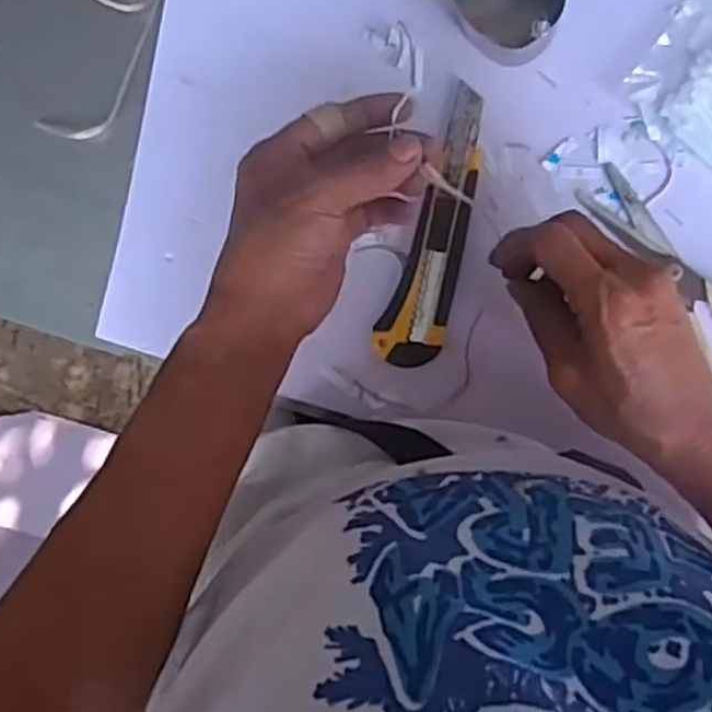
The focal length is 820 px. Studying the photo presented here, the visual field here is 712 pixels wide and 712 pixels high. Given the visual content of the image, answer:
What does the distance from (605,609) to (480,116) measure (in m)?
0.299

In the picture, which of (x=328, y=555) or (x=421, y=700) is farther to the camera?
(x=328, y=555)

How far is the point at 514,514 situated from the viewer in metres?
0.342

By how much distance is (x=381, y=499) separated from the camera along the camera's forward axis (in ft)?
1.174

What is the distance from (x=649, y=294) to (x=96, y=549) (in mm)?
267

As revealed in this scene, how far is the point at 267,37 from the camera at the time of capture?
509 millimetres

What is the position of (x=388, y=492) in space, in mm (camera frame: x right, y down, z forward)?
(15, 58, 363)

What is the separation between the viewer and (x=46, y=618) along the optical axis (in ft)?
1.202

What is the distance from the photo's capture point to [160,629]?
0.394 metres

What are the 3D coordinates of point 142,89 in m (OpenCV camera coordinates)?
(-0.136, -0.172, 0.527)

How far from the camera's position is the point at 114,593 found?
1.244ft

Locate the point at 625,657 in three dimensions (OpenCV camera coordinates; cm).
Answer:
(9.2, 10.1, 28.3)

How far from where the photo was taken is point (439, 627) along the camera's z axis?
0.285 metres

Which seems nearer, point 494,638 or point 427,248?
point 494,638

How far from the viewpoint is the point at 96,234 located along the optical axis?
54.4 cm

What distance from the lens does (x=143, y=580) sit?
385 millimetres

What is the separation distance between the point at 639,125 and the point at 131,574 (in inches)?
14.45

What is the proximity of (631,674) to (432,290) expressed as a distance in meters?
0.267

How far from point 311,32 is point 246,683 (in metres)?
0.372

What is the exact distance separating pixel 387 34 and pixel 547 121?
0.113 m

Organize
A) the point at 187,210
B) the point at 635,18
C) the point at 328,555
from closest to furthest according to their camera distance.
the point at 328,555
the point at 635,18
the point at 187,210

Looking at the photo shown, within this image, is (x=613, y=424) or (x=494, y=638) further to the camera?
(x=613, y=424)

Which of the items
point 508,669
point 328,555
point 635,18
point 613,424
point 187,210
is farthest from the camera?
point 187,210
